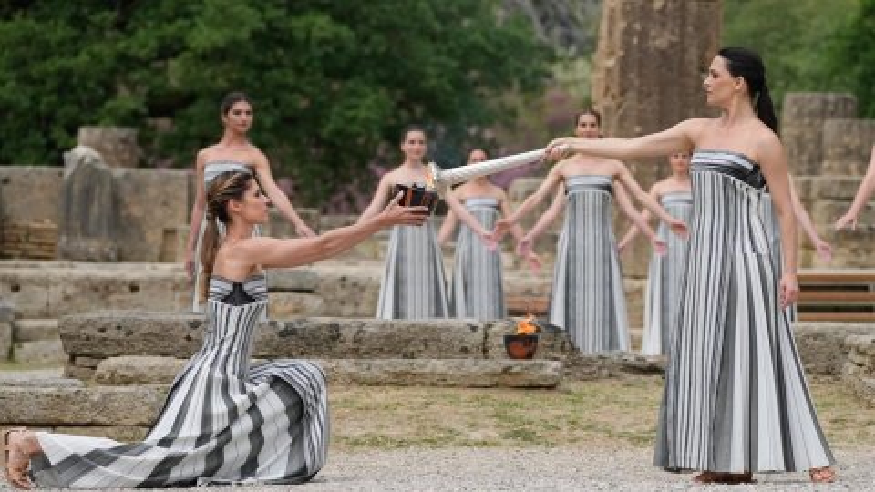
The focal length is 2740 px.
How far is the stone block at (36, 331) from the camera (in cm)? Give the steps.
Endpoints: (13, 331), (58, 328)
Actual size ~ 36.5 cm
Apparent size = sqrt((58 - 13)**2 + (331 - 328)**2) = 45 px
Distance from the camera = focal length * actual size / apparent size = 2740 * 36.5 / 45 = 2222.4 cm
